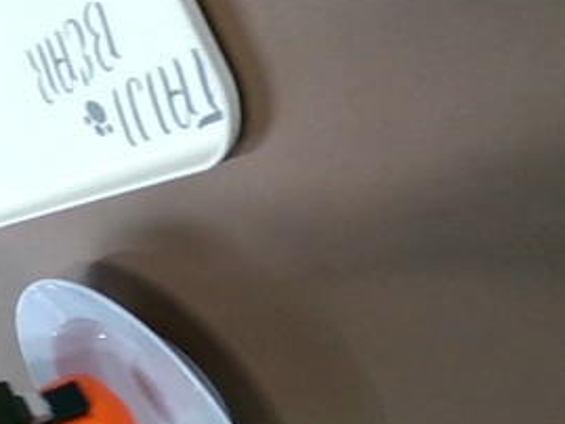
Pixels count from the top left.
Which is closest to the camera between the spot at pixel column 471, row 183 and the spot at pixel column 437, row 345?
I'd say the spot at pixel column 471, row 183.
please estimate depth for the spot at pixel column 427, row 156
About 28.8 centimeters.
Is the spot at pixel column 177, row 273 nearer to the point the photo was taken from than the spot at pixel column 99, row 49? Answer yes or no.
no
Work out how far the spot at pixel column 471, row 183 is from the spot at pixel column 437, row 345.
7.7 centimeters or so.
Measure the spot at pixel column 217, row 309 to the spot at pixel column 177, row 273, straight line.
That's roughly 2.9 centimeters.
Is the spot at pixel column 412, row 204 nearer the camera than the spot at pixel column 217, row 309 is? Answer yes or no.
yes
